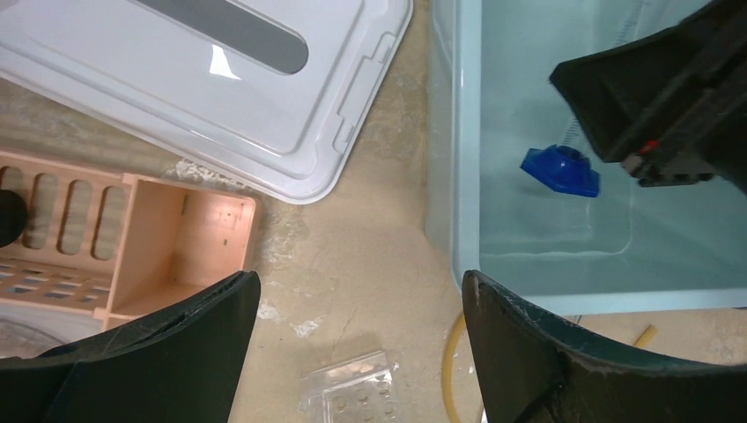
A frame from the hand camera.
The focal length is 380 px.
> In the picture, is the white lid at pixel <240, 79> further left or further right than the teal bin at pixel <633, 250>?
Left
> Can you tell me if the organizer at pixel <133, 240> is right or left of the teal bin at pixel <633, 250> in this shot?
Left
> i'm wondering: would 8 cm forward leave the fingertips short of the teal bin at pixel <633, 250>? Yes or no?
Yes
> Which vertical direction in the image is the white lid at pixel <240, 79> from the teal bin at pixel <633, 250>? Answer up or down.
Up
